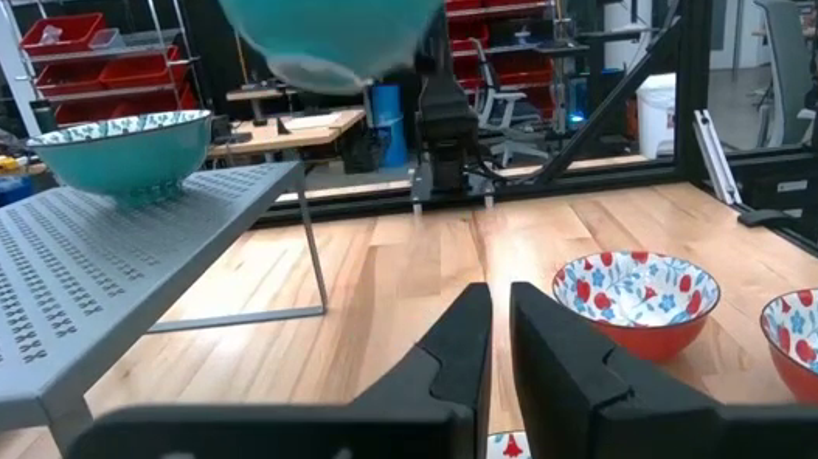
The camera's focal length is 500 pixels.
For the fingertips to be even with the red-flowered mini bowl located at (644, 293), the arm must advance 28.3 centimeters.
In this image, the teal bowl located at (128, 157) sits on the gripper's left.
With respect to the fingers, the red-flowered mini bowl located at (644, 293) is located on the right.
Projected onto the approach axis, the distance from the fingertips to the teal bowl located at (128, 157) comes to 22.9 centimeters.
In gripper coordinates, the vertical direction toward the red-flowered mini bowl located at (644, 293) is down.
